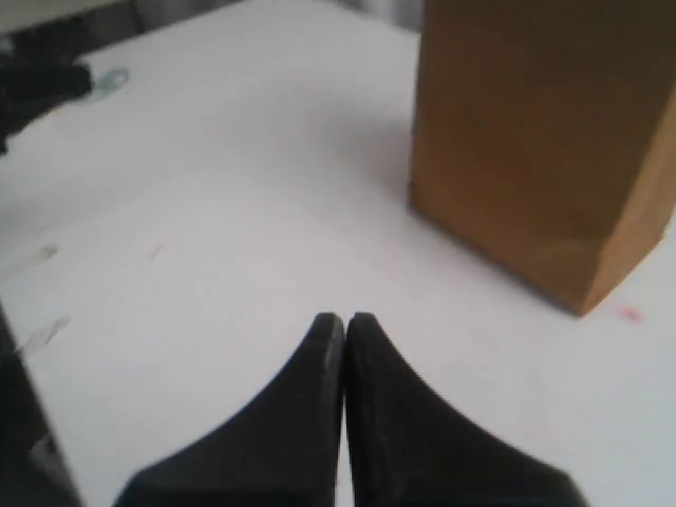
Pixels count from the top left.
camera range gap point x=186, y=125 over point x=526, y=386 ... 34 cm
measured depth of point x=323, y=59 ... 89 cm
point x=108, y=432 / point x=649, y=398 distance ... 41 cm
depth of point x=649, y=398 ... 40 cm
